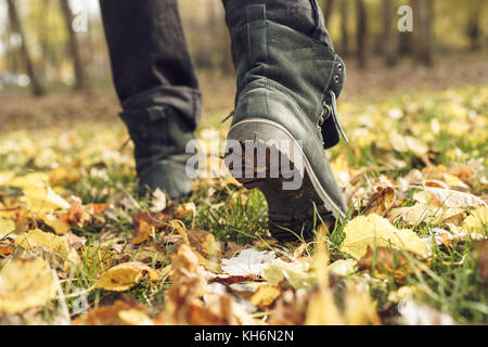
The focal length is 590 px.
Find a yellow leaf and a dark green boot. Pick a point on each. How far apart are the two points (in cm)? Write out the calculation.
Yellow leaf: at (379, 236), depth ≈ 61.8 cm
Dark green boot: at (286, 115), depth ≈ 67.3 cm
Offset in the image plane ≈ 16.1 cm
Depth offset = 67.3 − 61.8 = 5.5 cm
Straight-line distance = √(offset in the image plane² + depth offset²) = √(16.1² + 5.5²) = 17.0 cm
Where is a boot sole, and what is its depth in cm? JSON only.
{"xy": [272, 187], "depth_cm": 67.5}
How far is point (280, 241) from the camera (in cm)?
73.7
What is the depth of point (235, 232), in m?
0.79
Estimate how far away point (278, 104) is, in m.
0.68
